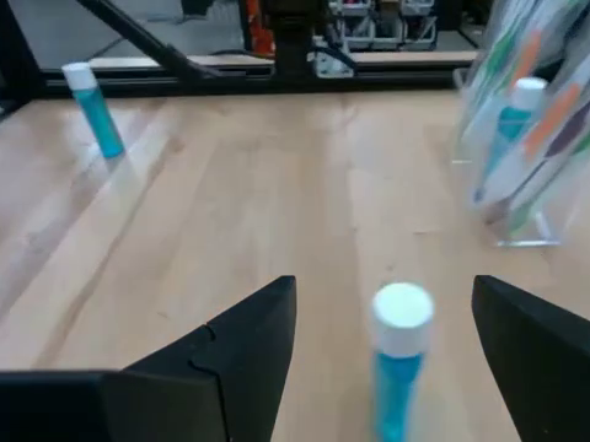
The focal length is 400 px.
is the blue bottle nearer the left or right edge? Right.
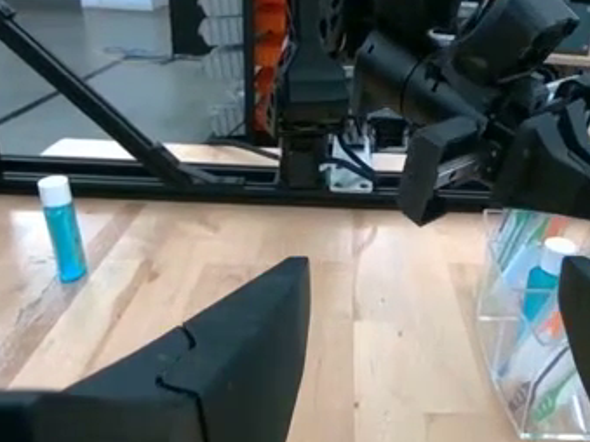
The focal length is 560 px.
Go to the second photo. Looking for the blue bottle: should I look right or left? Left.
